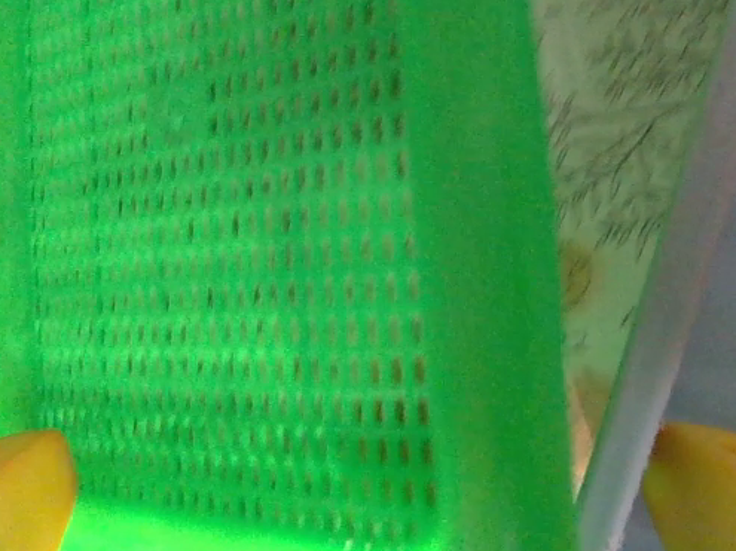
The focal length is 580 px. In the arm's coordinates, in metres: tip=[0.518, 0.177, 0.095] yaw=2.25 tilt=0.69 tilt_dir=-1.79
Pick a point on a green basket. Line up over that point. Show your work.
Green basket: at (216, 213)
Going straight down, the gripper lands at: (475, 385)
Offset right in the image ≈ -0.087 m
Offset up in the image ≈ 0.052 m
Image right, in the arm's axes = (cos(yaw), sin(yaw)) = (cos(2.25), sin(2.25)) = (-0.628, 0.778)
Image up, in the arm's axes = (-sin(yaw), cos(yaw)) = (-0.778, -0.628)
Move = offset right × image right + offset up × image up = -0.087 × (-0.628, 0.778) + 0.052 × (-0.778, -0.628) = (0.014, -0.100) m
New position = tip + move = (0.518, 0.177) + (0.014, -0.100) = (0.532, 0.077) m
Length of the move = √(0.014² + (-0.100)²) = 0.101 m
Already lined up (within 0.02 m)? 0.101 ≥ 0.02, so no
